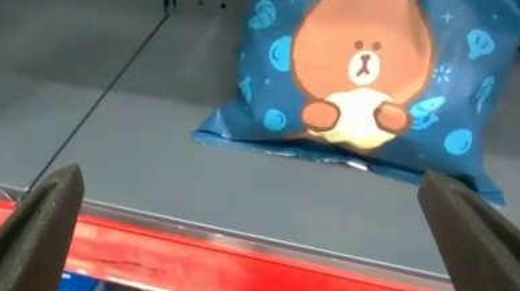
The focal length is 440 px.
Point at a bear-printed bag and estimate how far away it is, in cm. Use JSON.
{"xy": [384, 32], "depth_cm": 25.5}
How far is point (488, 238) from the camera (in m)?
0.09
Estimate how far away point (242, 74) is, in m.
0.30
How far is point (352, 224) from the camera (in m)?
0.28
